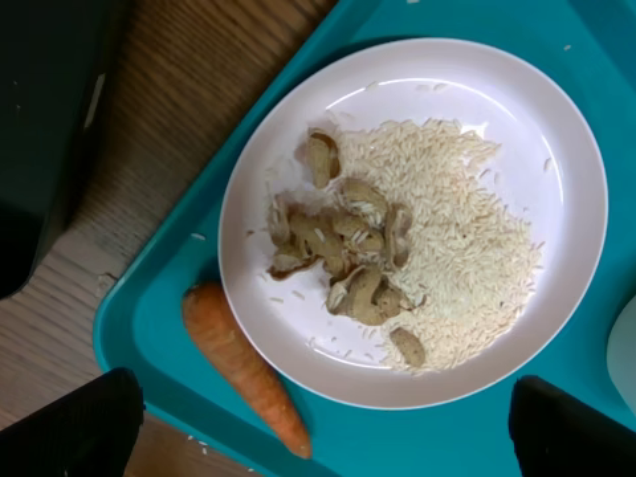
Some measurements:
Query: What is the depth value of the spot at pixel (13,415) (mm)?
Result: 247 millimetres
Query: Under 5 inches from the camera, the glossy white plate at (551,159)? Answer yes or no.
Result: no
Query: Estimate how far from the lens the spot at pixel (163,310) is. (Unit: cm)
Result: 22.7 centimetres
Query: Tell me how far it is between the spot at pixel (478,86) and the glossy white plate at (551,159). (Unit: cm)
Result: 5.3 centimetres
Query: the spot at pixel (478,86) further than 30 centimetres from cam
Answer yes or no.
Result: no
